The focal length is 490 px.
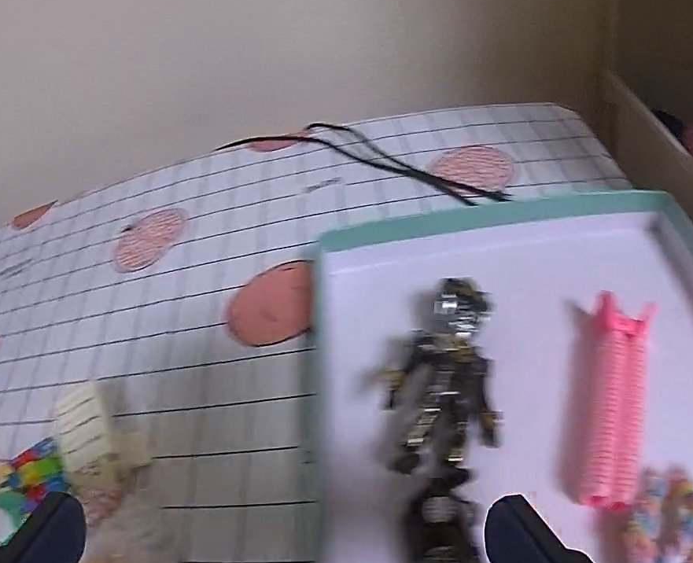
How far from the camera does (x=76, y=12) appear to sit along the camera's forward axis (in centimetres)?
38.4

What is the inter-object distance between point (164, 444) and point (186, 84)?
37.8cm

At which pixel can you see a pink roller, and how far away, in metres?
(613, 404), 0.189 metres

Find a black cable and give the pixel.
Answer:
(389, 161)

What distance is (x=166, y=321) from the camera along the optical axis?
308 mm

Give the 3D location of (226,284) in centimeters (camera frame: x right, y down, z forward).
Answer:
(-8.0, 0.1, 32.0)

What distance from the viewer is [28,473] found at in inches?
7.95

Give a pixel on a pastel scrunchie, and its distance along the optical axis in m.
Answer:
(672, 524), 0.147 m

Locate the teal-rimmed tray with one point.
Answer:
(322, 428)

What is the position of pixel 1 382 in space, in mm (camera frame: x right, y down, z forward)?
(-266, 71, 300)

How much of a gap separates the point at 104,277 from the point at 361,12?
339 mm

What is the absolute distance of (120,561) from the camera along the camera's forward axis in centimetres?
17.1

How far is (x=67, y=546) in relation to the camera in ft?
0.251

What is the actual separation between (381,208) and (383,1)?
0.754 feet

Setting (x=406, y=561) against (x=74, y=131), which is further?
(x=74, y=131)

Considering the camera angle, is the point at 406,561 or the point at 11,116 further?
the point at 11,116

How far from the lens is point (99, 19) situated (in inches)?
15.53

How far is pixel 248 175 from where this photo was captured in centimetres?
40.7

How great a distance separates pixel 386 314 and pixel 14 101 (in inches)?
19.45

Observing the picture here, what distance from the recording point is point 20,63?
1.342 feet

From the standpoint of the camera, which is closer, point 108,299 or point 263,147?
point 108,299
